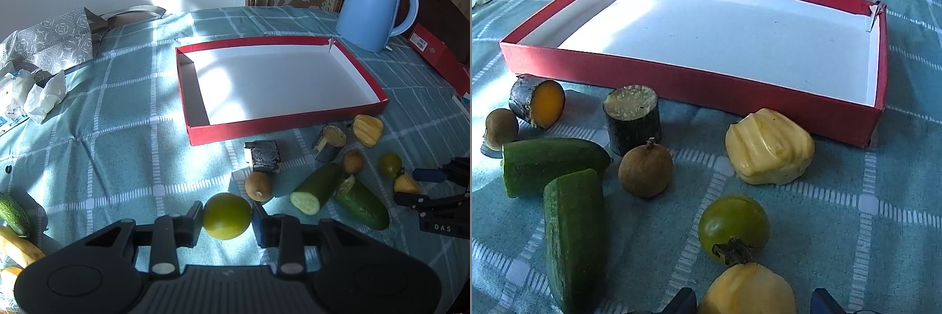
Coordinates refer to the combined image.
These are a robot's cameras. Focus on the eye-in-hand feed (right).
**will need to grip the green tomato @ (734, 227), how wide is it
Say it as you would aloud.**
thirty-four millimetres

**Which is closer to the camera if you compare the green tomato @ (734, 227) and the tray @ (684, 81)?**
the green tomato

